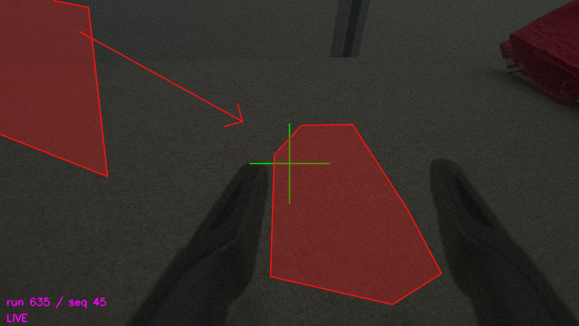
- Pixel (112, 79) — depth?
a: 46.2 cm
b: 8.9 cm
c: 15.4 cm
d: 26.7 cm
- d
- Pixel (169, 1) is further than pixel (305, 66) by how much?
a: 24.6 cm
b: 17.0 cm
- a
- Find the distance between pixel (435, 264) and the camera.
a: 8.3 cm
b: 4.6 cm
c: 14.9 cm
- c
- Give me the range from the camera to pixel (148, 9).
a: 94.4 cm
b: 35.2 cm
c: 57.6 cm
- c
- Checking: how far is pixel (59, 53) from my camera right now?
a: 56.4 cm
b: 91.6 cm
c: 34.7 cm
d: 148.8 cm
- a
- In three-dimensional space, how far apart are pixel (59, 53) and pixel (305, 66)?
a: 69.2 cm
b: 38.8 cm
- b
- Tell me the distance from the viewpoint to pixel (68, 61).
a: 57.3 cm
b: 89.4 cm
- a
